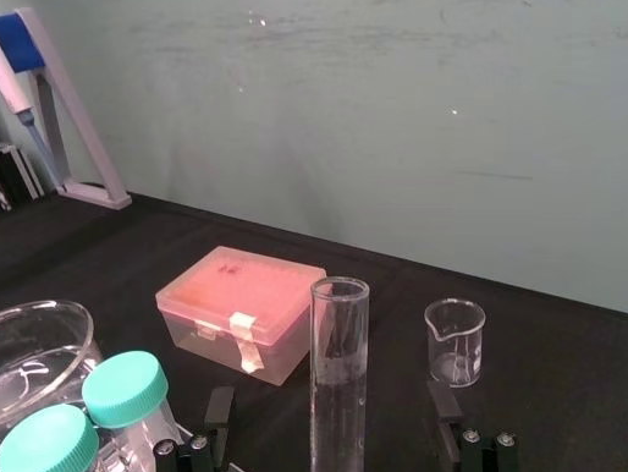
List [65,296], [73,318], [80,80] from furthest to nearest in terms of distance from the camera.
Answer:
[80,80] → [65,296] → [73,318]

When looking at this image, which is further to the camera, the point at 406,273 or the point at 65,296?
the point at 65,296

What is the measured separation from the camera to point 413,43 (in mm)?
655

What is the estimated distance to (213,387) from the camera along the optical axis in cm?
36.5

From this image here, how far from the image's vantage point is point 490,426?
306 mm

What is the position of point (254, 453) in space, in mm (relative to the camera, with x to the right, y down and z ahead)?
(-39, 141, 312)

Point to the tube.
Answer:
[337, 357]

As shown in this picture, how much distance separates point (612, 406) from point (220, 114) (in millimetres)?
817

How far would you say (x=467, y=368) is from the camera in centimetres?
32.9

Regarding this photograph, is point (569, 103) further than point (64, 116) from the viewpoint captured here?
No

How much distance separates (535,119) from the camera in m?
0.612

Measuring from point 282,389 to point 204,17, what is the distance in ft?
2.369

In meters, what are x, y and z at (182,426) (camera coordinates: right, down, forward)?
(-0.091, 0.132, 0.333)

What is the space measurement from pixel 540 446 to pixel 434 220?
51.5 cm

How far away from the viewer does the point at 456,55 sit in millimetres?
629

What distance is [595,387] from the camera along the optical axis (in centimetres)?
31.9

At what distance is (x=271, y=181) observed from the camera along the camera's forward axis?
0.955 meters

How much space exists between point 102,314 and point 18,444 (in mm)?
299
